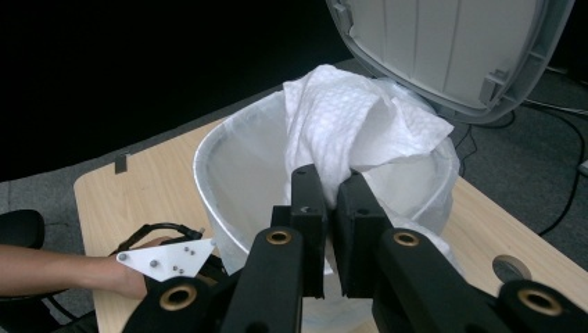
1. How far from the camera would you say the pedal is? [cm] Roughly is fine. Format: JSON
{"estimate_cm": null}
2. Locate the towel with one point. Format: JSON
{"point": [354, 121]}
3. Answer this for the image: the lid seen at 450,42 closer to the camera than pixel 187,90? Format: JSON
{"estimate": true}
